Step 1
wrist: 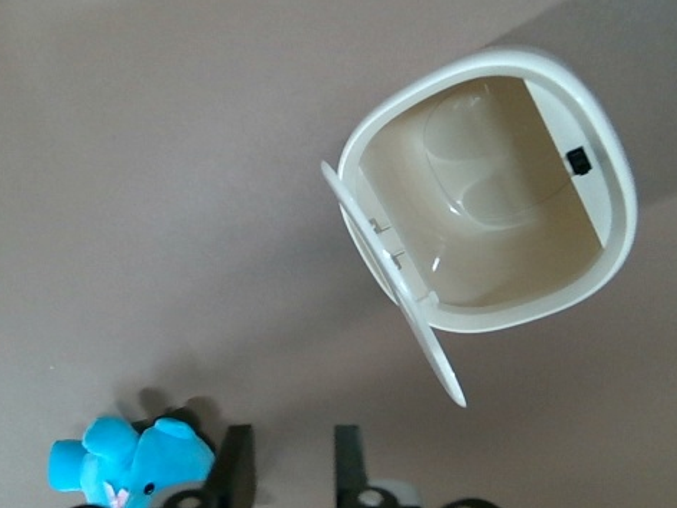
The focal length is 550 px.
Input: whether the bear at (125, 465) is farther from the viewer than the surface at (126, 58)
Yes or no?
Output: Yes
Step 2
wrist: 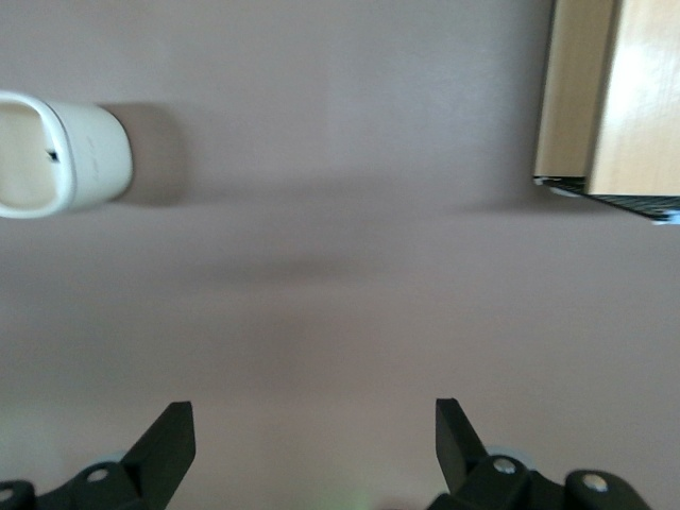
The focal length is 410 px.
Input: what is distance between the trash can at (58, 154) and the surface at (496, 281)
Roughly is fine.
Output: 0.53 m
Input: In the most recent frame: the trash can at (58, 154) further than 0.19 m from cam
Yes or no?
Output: Yes
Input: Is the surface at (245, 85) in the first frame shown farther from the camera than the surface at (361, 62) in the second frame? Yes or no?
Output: No
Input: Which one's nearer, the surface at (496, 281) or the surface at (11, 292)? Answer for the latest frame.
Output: The surface at (496, 281)
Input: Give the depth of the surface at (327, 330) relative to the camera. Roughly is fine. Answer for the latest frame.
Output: 0.59 m
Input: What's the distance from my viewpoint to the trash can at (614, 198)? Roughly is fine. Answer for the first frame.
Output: 0.24 m
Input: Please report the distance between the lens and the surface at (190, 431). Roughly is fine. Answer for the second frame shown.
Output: 0.15 m
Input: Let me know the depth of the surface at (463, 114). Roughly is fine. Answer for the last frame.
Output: 0.49 m
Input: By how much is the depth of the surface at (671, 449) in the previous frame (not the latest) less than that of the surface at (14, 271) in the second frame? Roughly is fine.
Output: 0.20 m
